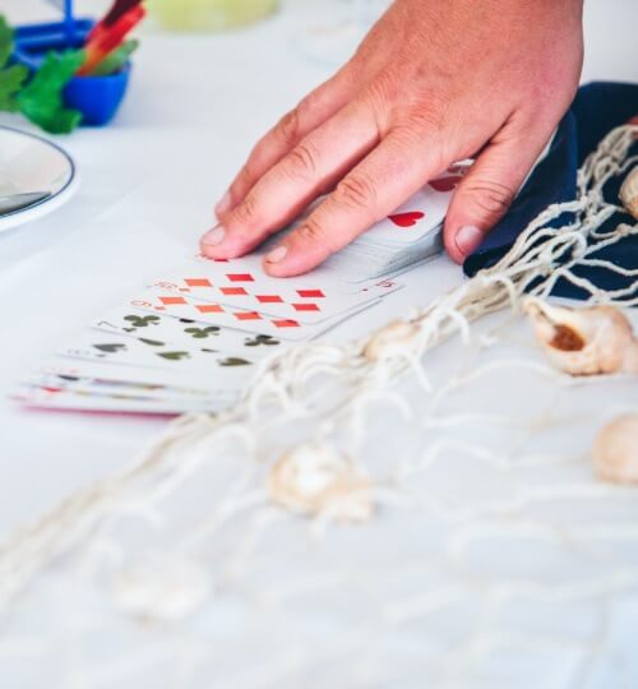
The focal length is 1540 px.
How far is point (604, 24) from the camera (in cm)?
84.6
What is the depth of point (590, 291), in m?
0.549
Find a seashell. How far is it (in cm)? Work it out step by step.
Location: (320, 484)
Edges: (272, 468), (371, 500)
Apparent size = sqrt((371 - 272)^2 + (500 - 468)^2) = 104 px
Physical size: about 3.0 cm
Depth = focal length * physical size / apparent size = 1540 * 3.0 / 104 = 44.4 cm
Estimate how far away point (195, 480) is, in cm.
46.0
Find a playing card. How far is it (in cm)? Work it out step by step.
Location: (232, 317)
Edges: (130, 301), (370, 304)
Apparent size = sqrt((370 - 130)^2 + (304 - 301)^2) = 240 px
Physical size: about 8.6 cm
Depth = focal length * physical size / apparent size = 1540 * 8.6 / 240 = 55.2 cm
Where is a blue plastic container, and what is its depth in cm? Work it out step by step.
Location: (78, 88)
Edges: (23, 26), (116, 111)
Apparent size = sqrt((116 - 23)^2 + (111 - 26)^2) = 126 px
Physical size: about 6.1 cm
Depth = focal length * physical size / apparent size = 1540 * 6.1 / 126 = 74.6 cm
